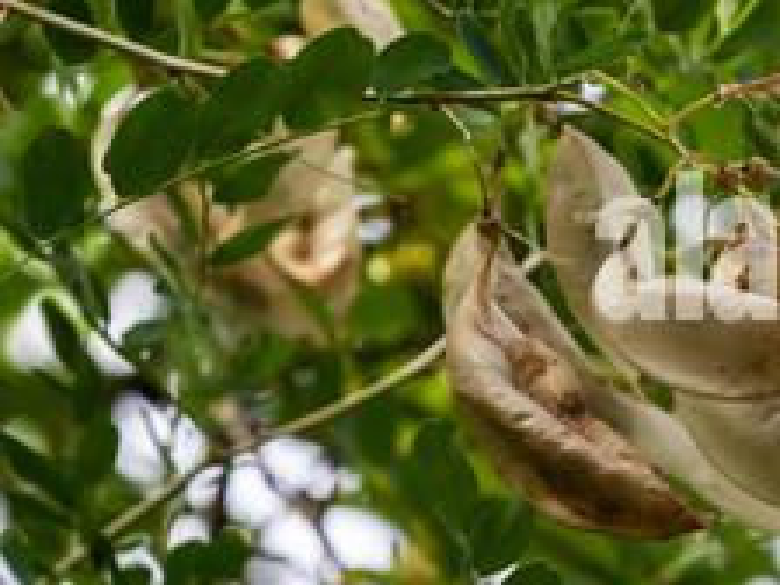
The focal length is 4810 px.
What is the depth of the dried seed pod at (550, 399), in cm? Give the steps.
Endpoints: (463, 230), (684, 535)
Physical span ≈ 6.8 cm
Apparent span = √((684 - 463)² + (535 - 230)²) = 377 px
Depth = focal length · physical span / apparent span = 4810 · 6.8 / 377 = 86.8 cm
